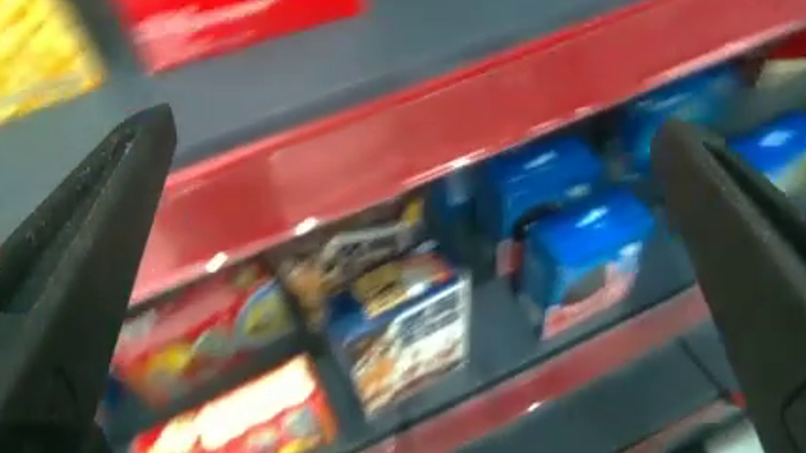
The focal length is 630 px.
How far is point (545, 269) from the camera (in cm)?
54.5
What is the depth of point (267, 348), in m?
0.613
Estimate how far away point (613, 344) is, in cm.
60.5
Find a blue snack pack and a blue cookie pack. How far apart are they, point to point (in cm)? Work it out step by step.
Blue snack pack: at (788, 149), depth: about 57.0 cm
Blue cookie pack: at (545, 171), depth: about 56.6 cm
Difference in the image plane: about 22.3 cm
Depth difference = 57.0 - 56.6 = 0.4 cm
Distance = sqrt(difference in the image plane^2 + depth difference^2) = sqrt(22.3^2 + 0.4^2) = 22.3 cm
